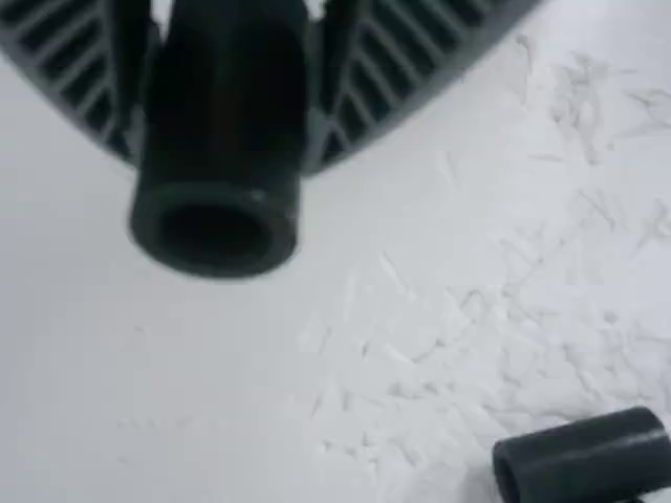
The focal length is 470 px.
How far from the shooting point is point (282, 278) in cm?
23.7

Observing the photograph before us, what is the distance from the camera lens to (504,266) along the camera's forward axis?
9.23 inches

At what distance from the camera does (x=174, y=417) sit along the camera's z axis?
0.855 feet

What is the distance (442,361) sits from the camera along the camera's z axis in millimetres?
251

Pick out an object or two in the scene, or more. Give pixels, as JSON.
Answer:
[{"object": "black cylindrical sleeve", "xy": [215, 200]}]
